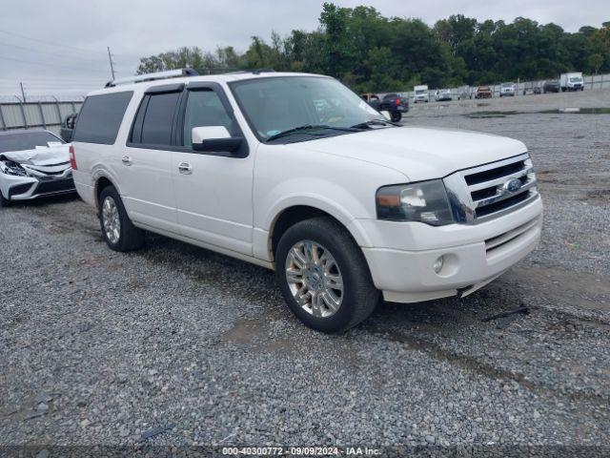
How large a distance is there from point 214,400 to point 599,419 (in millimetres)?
2154

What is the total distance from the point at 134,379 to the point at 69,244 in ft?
14.0

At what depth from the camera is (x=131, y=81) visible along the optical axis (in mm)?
6422

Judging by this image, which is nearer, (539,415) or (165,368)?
(539,415)

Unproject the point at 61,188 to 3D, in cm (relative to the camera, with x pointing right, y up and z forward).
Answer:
(-472, 79, 1032)

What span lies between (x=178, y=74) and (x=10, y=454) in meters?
4.04

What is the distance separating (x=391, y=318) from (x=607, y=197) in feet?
17.3

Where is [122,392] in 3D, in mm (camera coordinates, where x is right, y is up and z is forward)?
(-1163, -1042, 3393)

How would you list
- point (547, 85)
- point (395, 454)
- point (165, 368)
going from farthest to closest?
point (547, 85), point (165, 368), point (395, 454)

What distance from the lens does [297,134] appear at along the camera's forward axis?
4320mm

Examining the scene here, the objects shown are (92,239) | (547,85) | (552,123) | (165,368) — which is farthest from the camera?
(547,85)

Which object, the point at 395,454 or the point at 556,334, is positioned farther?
the point at 556,334

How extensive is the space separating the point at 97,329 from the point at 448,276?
111 inches

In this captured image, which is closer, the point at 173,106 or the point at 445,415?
the point at 445,415

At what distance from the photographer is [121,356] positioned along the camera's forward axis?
3.86 meters

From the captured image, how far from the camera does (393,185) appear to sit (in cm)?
334

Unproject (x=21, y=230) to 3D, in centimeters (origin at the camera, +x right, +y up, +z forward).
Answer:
(-442, -2, 830)

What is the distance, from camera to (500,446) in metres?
2.68

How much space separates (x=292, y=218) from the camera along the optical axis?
4137 millimetres

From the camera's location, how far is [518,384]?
10.4ft

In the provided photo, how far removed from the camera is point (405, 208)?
3.32 m

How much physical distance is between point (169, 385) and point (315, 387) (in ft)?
3.13

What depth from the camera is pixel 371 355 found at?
363 cm
